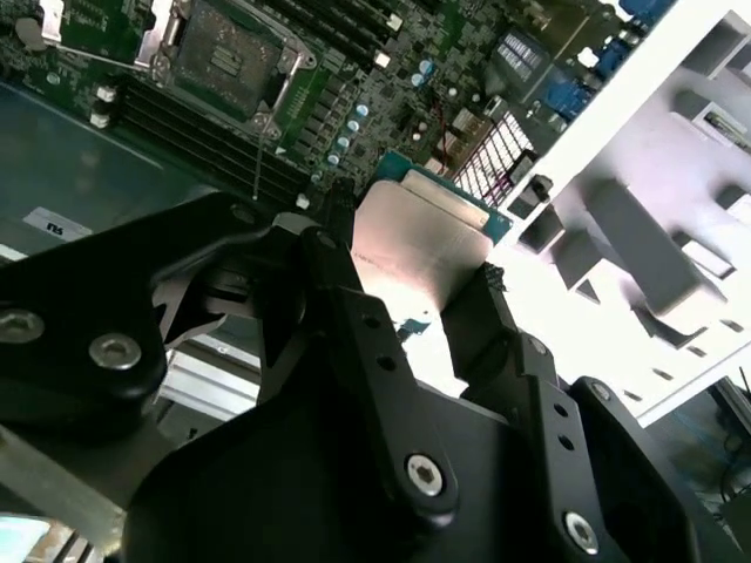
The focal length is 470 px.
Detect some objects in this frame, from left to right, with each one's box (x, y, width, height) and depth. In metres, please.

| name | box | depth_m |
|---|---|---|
| metal server chassis | [0, 195, 744, 368] | 0.069 |
| green motherboard | [0, 0, 506, 208] | 0.314 |

